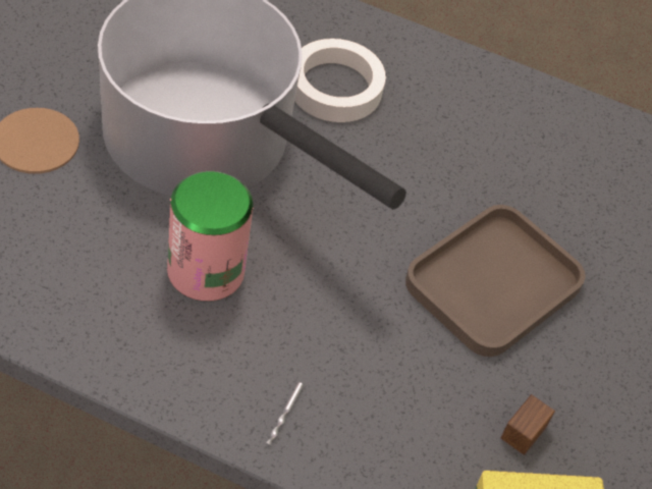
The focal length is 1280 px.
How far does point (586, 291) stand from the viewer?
127.5 cm

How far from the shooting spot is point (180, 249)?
115.6 cm

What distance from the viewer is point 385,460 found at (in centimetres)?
113.1

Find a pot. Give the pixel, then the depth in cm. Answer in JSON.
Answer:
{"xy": [210, 84], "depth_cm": 137.9}

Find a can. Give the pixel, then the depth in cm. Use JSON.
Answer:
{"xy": [209, 235], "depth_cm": 112.6}

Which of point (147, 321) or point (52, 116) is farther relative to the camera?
point (52, 116)

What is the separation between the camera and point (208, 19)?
1350mm

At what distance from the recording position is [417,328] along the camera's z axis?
122.2cm

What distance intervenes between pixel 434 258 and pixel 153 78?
0.364m

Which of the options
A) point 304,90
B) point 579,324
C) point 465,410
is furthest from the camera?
point 304,90

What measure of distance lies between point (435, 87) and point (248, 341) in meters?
0.405

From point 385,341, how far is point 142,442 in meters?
0.937

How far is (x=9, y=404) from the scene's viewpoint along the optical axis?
2057mm

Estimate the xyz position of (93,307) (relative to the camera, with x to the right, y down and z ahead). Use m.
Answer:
(-0.217, 0.058, 1.189)

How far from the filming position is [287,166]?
1326 mm

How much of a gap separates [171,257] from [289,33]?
0.272m

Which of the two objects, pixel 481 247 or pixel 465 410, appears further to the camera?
pixel 481 247

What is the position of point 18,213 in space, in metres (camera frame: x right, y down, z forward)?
(-0.301, -0.030, 1.245)

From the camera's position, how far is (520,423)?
1138 mm
